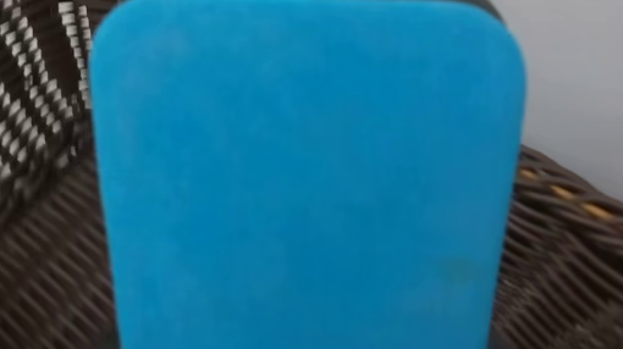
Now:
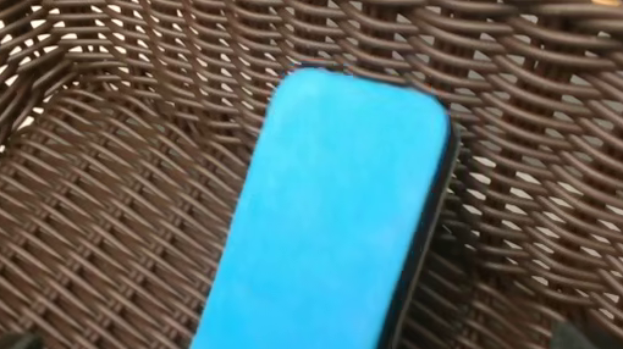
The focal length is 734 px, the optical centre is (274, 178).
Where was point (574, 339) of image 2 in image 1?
on the gripper
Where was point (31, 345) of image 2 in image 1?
on the gripper
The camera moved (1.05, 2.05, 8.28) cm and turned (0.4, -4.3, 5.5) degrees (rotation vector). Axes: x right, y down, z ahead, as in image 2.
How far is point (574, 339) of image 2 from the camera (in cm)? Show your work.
Match in image 1: it moves with the camera, so can't triangulate
Estimated depth ≈ 10.7 cm
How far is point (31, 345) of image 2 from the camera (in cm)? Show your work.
Match in image 1: it moves with the camera, so can't triangulate
Estimated depth ≈ 10.7 cm
